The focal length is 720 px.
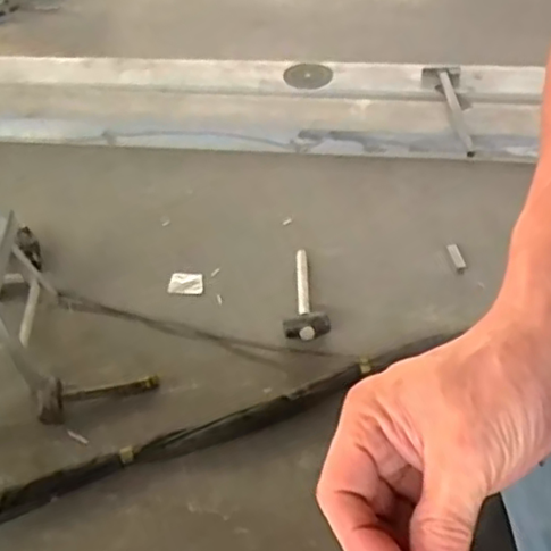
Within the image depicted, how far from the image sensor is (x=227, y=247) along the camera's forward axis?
6.225 ft

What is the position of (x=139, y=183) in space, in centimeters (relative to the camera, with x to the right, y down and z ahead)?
(-36.1, -24.4, 190.4)

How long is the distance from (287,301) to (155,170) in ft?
1.632

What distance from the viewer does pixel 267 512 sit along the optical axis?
1426mm

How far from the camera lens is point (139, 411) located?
1.571 m

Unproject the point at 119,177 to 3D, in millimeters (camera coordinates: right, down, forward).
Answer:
(-409, -257, 1891)

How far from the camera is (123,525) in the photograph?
1387 millimetres

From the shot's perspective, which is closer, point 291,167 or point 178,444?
point 178,444

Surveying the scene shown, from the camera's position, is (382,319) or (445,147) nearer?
(445,147)

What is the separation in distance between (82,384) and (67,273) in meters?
0.359

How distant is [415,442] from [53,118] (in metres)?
1.370

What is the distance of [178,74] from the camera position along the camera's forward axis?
1.584m

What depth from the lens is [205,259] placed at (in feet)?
6.183

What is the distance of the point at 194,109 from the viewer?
4.998 ft

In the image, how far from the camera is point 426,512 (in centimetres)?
28.8

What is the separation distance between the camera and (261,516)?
1.421 metres

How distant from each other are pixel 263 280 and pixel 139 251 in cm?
33.2

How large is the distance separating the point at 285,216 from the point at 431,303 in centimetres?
45.4

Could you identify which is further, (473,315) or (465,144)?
(473,315)

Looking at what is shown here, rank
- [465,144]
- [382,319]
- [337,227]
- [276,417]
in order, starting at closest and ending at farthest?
[465,144] < [276,417] < [382,319] < [337,227]

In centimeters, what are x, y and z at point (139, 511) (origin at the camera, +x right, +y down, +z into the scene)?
(-26.3, 45.5, 140.8)

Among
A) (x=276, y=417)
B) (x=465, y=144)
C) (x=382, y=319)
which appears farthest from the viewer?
(x=382, y=319)

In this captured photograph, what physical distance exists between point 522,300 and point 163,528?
3.917 feet
